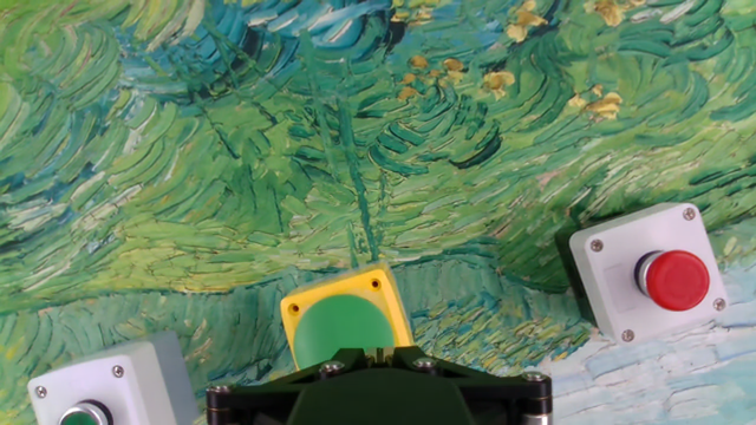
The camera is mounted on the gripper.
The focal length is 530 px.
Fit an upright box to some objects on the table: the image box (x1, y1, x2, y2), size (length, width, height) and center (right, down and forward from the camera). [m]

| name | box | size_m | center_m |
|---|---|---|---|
| white box red button | [569, 203, 728, 344] | [0.076, 0.076, 0.094] | [0.168, 0.037, 0.346] |

